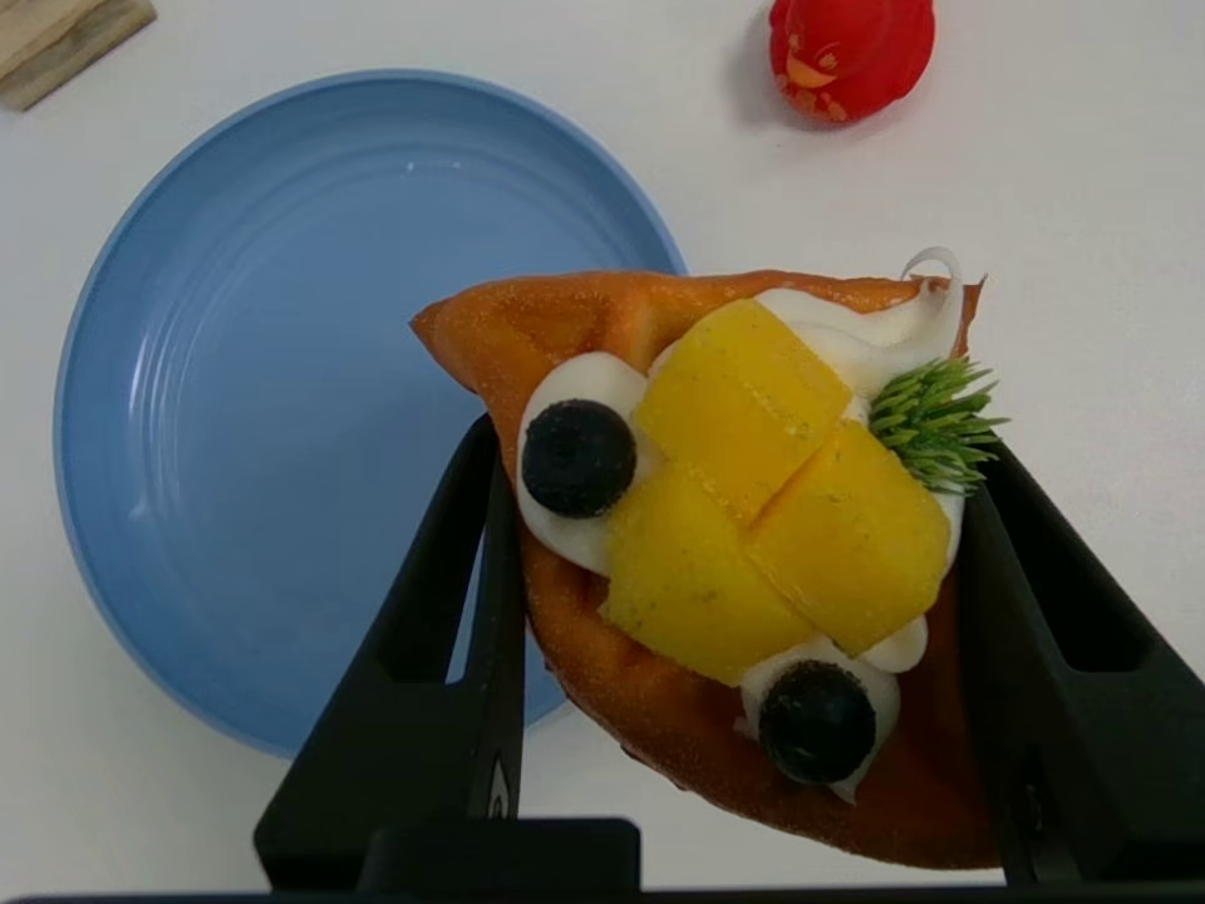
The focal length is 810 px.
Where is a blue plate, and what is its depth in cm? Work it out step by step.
Pixel: (262, 416)
Endpoints: (104, 614), (520, 97)
Span in pixels = sqrt((520 - 104)^2 + (614 - 97)^2) = 664 px
Actual span ≈ 19.4 cm
Depth = focal length * actual span / span in pixels = 810 * 19.4 / 664 = 23.7 cm
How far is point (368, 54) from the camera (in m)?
0.27
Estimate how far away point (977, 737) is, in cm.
10.0
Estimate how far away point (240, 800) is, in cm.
25.6
